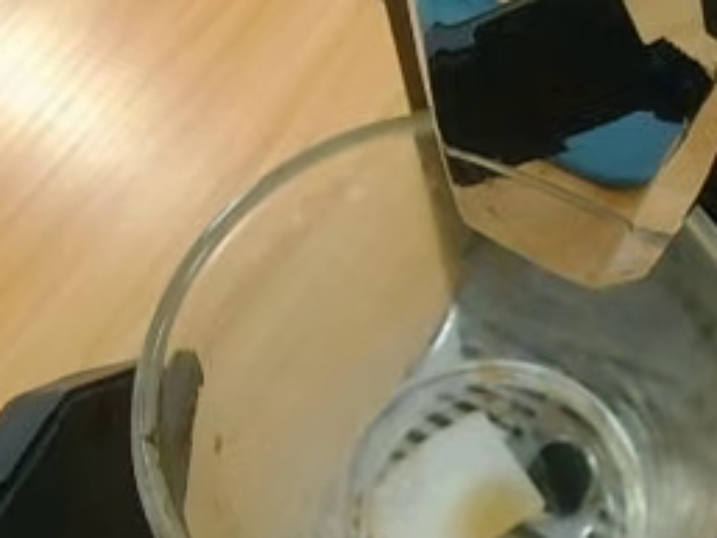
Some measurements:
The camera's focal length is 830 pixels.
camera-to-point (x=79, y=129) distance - 26 cm.
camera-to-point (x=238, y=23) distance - 27 cm.
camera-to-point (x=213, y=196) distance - 24 cm.
